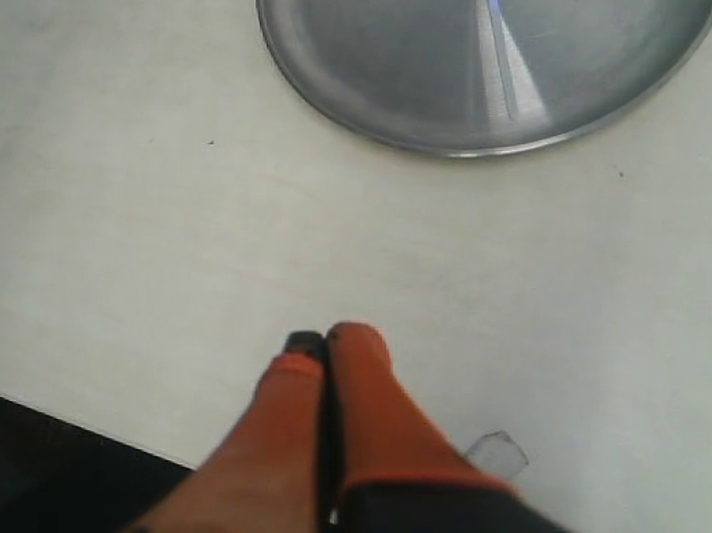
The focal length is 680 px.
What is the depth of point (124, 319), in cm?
37.8
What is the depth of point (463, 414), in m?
0.320
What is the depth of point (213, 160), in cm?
40.2
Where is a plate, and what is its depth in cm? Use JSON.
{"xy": [296, 50], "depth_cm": 41.0}
